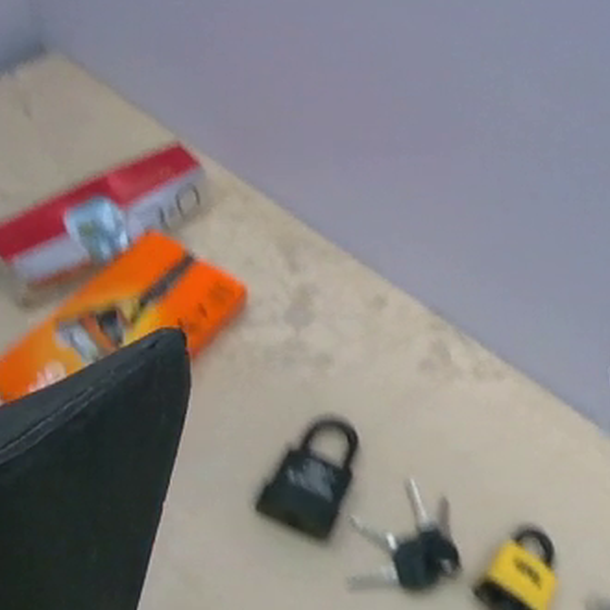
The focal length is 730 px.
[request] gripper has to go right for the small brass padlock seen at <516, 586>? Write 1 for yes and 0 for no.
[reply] 1
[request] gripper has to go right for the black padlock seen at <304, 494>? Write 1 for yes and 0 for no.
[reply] 0
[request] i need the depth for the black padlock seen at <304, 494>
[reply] 0.491 meters
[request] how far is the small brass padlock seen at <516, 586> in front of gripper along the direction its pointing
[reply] 0.057 meters
